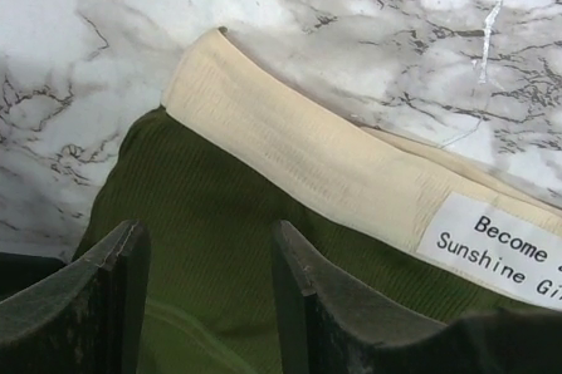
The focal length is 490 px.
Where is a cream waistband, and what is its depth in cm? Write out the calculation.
Location: (407, 193)
Edges: (377, 237), (422, 146)
Size in pixels = √((422 − 377)² + (237 − 146)²) = 102 px
True size ≈ 4.0 cm
Depth = focal length × true size / size in pixels = 490 × 4.0 / 102 = 19.2 cm
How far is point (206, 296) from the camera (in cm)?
21.5
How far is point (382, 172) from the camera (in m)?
0.190
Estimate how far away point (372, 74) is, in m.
0.180
